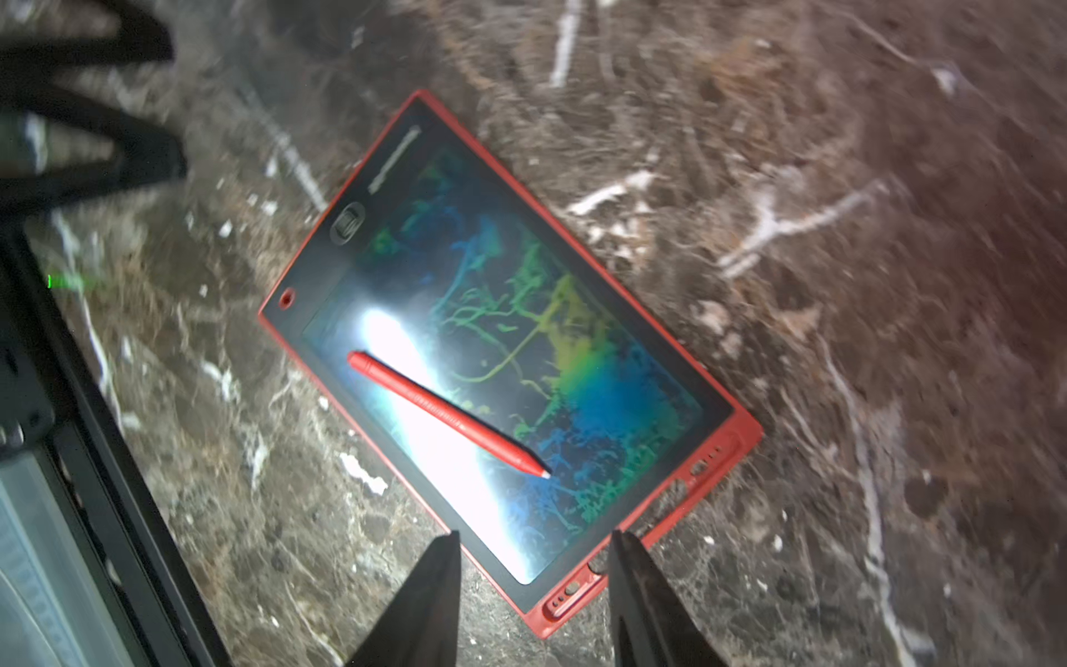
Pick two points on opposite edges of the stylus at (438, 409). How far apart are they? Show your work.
Actual size ≈ 12.0 cm
Edges: (348, 354), (549, 477)
Apparent size = √((549 − 348)² + (477 − 354)²) = 236 px
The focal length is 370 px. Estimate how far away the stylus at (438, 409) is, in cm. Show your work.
Distance = focal length × actual size ÷ apparent size = 370 × 12.0 ÷ 236 = 18.8 cm
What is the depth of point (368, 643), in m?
0.06
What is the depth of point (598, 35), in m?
0.18
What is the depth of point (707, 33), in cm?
16.9
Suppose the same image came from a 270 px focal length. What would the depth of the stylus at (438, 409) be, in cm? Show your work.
Distance = focal length × actual size ÷ apparent size = 270 × 12.0 ÷ 236 = 13.7 cm
